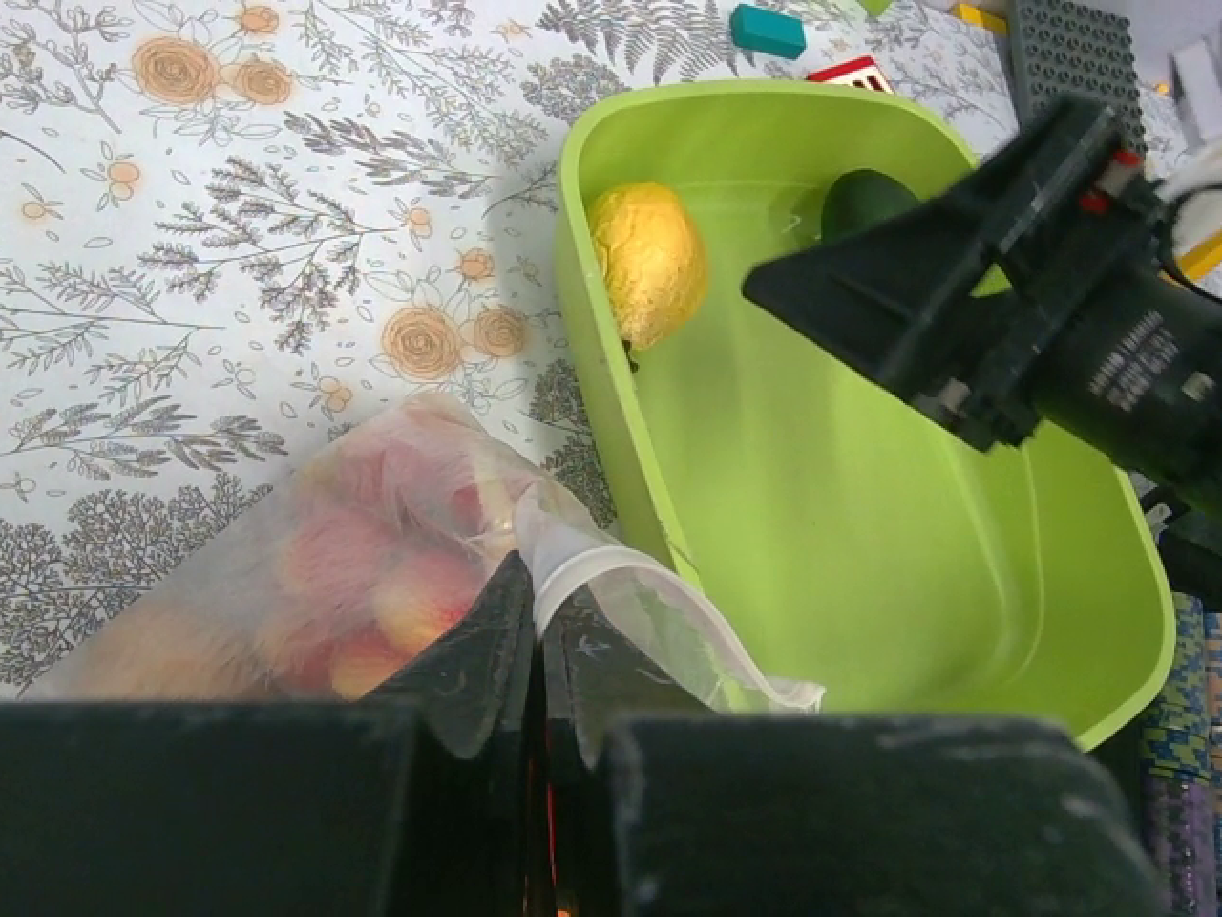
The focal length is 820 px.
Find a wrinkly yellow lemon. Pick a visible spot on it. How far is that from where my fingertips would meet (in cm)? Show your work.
Where the fingertips would meet: at (539, 570), depth ≈ 14.9 cm
Wrinkly yellow lemon: at (646, 234), depth ≈ 38.3 cm
Ahead = object depth − fingertip depth = 38.3 − 14.9 = 23.4 cm
Right of the fingertips ≈ 4.6 cm
Down from the fingertips ≈ -12.7 cm
Straight-line distance = √(ahead² + right² + down²) = √(23.4² + 4.6² + (-12.7)²) = 27.0 cm
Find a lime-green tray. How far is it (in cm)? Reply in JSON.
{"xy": [932, 577], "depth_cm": 46.9}
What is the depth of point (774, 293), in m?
0.306
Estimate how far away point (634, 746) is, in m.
0.034
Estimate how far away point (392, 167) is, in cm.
42.8
